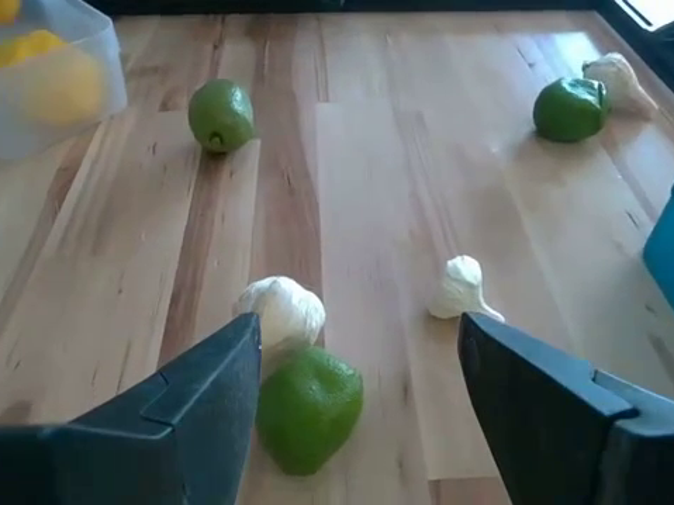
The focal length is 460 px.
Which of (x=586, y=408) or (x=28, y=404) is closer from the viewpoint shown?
(x=586, y=408)

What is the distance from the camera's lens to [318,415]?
183 mm

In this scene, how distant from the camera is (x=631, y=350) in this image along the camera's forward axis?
24.7 centimetres

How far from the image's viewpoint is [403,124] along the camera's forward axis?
0.370 metres

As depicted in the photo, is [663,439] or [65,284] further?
[65,284]

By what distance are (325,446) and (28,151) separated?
1.031ft

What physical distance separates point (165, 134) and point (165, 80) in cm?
8.2

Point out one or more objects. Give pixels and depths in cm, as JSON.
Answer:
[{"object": "knobbly white garlic bulb", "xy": [283, 310], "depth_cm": 21.3}]

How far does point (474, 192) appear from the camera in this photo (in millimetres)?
322

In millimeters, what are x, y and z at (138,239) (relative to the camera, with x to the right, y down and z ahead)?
(-126, -8, 287)

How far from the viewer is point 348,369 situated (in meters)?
0.201

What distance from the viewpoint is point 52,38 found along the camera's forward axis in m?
0.350

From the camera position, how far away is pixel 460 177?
1.085 ft

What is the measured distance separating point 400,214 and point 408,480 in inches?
6.45

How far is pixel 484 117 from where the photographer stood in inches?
14.93

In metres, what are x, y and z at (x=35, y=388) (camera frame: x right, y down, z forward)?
(-0.152, 0.069, 0.224)

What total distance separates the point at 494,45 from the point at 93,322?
436mm

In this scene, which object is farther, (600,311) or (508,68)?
(508,68)
